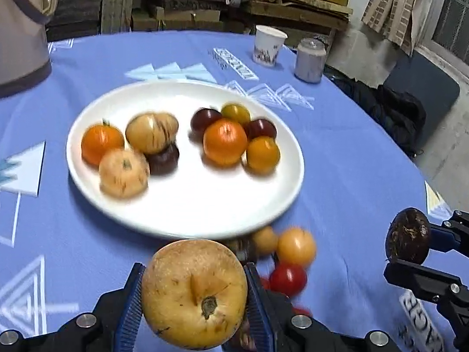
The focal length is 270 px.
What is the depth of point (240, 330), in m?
0.17
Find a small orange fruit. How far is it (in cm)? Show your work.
Pixel: (263, 151)
Edge pixels: (263, 136), (263, 174)
Size in pixels = 174 - 136 = 38 px
Physical size ≈ 4.0 cm
Distance = focal length * physical size / size in pixels = 270 * 4.0 / 38 = 28.4 cm
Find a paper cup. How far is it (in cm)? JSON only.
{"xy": [270, 39], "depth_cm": 48.7}
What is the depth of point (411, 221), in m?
0.12
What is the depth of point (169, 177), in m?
0.27
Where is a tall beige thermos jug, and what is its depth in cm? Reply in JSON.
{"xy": [5, 35], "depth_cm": 29.5}
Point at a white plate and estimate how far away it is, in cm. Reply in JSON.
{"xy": [199, 201], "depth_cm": 26.0}
